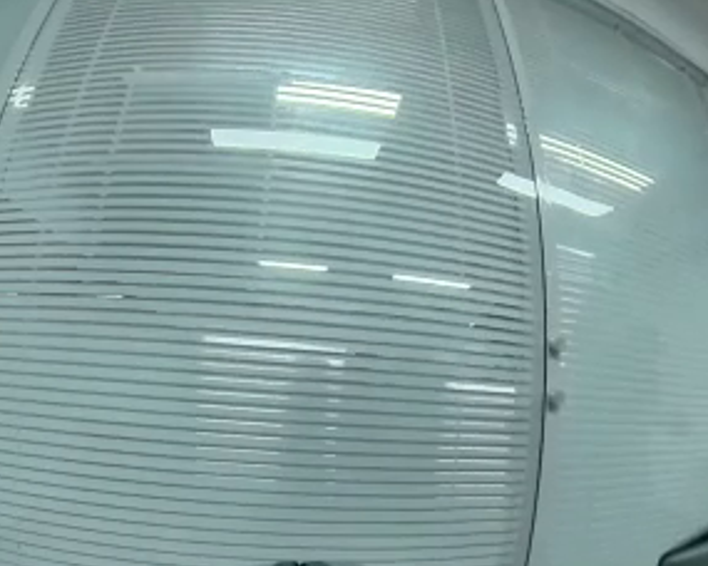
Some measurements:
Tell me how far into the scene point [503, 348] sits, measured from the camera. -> About 67.7 cm from the camera.
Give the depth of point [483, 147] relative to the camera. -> It's about 78.9 cm away.
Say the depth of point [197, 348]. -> It's about 54.3 cm away.
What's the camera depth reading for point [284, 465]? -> Depth: 52.6 cm.
